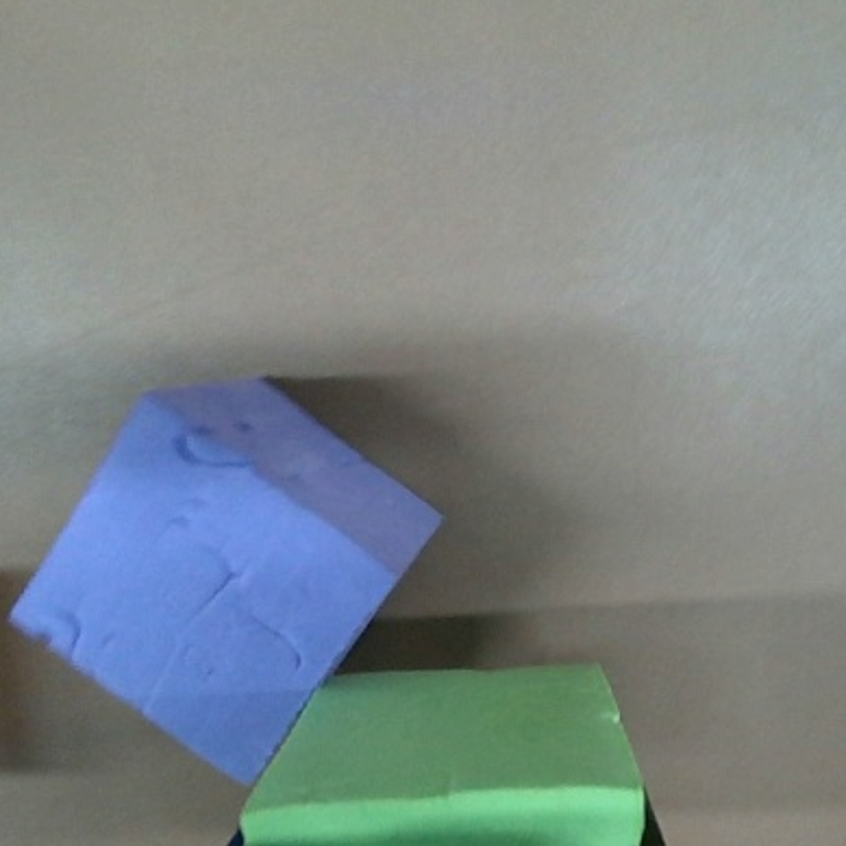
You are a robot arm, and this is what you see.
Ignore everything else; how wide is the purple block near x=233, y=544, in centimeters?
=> about 6.0 centimeters
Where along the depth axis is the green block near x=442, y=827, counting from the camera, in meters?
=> about 0.129 meters
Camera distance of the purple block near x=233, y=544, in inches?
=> about 6.5 inches
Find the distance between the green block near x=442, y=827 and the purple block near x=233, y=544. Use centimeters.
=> about 7.1 centimeters
